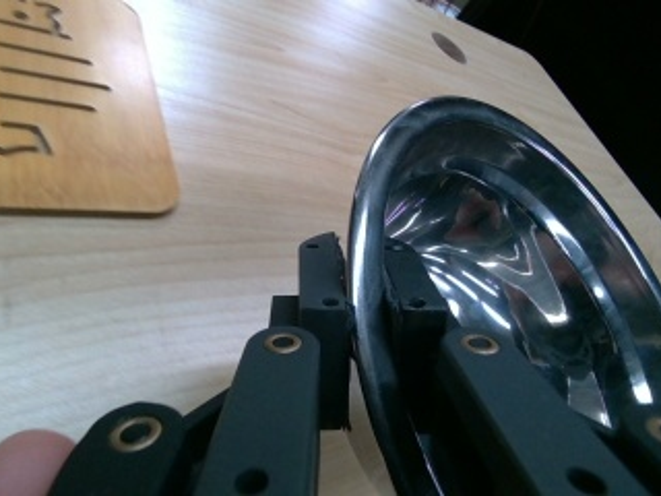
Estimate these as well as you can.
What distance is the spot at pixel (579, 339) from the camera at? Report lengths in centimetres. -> 17.6 centimetres
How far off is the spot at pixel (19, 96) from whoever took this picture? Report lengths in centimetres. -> 17.1 centimetres
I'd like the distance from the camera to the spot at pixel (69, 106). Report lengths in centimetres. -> 18.1 centimetres
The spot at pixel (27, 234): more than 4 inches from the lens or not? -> yes
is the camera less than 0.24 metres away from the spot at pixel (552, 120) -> no
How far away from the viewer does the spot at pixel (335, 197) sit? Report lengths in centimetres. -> 24.6 centimetres
